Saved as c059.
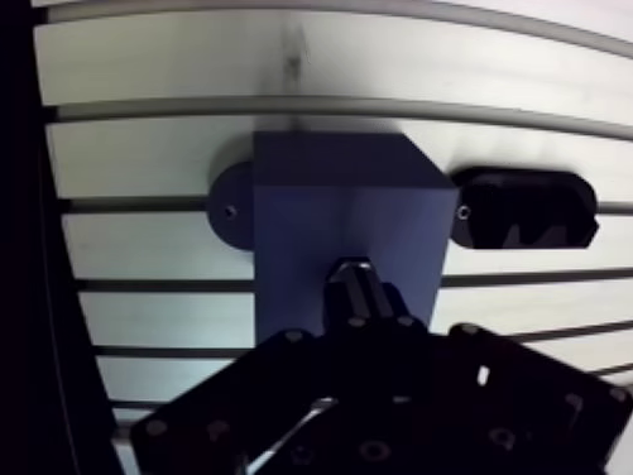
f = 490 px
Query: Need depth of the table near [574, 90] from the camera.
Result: 9.1 inches.
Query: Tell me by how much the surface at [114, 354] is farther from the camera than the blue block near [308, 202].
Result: 4.4 inches.
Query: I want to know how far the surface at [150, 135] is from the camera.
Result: 8.6 inches.
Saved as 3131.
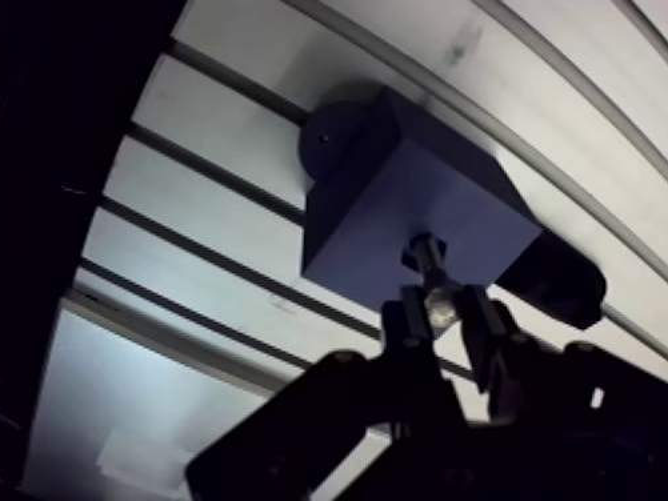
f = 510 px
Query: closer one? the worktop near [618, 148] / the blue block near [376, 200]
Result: The blue block.
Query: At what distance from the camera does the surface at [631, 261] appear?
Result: 11.9 inches.
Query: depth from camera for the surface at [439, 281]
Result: 7.0 inches.
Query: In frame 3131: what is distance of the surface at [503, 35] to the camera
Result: 8.8 inches.
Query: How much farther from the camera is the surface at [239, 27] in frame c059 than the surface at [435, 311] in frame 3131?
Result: 1.1 inches.
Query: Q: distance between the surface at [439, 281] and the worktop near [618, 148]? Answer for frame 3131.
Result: 6.4 inches.
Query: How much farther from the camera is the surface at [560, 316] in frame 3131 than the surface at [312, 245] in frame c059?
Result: 4.1 inches.
